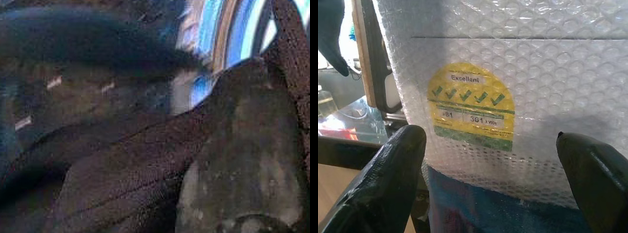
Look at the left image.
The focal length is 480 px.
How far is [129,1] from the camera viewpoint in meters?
0.507

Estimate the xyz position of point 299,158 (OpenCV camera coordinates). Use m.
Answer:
(0.019, 0.006, 0.062)

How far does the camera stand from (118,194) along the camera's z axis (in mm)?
92

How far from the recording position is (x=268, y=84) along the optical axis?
0.074 m

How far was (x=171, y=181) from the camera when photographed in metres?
0.085

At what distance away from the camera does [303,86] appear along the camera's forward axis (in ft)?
0.247

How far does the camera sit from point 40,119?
0.381m

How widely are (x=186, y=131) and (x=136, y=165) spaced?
0.012 m

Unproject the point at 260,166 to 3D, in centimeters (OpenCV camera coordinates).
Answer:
(1.3, 0.6, 5.9)

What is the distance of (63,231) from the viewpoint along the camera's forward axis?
9.9 cm

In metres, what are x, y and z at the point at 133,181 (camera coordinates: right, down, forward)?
(-0.004, 0.012, 0.090)

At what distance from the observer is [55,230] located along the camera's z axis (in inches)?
3.93

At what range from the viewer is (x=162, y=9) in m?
0.551
